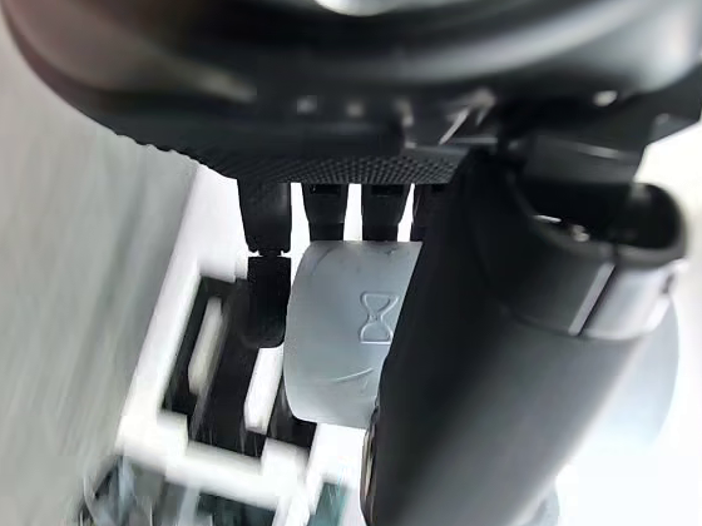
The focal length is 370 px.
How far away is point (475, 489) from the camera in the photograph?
6.2 centimetres

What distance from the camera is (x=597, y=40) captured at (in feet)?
0.131

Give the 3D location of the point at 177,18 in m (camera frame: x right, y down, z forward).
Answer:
(-0.018, -0.026, 0.042)

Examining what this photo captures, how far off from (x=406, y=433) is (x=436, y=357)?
0.057 feet

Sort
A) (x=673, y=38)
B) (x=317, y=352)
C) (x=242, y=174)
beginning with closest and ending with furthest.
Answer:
(x=673, y=38) → (x=242, y=174) → (x=317, y=352)

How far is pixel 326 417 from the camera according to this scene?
11.5 cm

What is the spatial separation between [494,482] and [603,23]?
0.064m

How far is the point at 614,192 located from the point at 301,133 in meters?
0.042

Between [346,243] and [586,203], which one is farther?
[346,243]

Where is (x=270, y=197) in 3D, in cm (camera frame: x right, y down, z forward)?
(-2.5, -2.0, 11.9)

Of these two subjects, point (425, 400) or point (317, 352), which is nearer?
point (425, 400)

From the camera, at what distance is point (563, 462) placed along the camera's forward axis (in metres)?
0.057

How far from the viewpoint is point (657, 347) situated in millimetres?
89

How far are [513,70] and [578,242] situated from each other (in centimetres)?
2.0

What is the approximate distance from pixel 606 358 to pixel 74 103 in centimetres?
8.0

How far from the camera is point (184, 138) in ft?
0.184

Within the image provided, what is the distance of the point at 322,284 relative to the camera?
111mm

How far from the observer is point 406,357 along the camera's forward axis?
0.061 meters

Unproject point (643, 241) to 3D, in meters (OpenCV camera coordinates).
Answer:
(0.037, -0.003, 0.047)

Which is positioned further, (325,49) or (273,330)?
(273,330)

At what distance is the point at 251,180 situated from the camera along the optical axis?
0.285 feet

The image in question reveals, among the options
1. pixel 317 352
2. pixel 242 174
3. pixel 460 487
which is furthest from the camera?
pixel 317 352

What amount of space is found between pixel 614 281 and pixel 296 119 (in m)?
0.043
